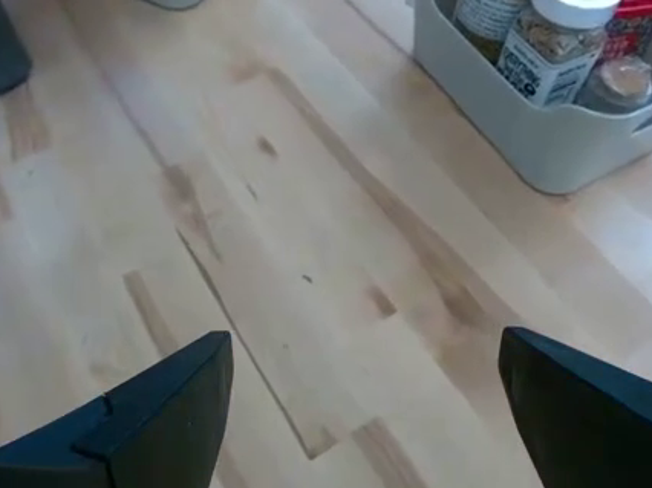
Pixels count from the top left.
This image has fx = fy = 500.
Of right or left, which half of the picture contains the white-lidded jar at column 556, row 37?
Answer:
right
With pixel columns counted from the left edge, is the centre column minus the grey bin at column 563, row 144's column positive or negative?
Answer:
negative
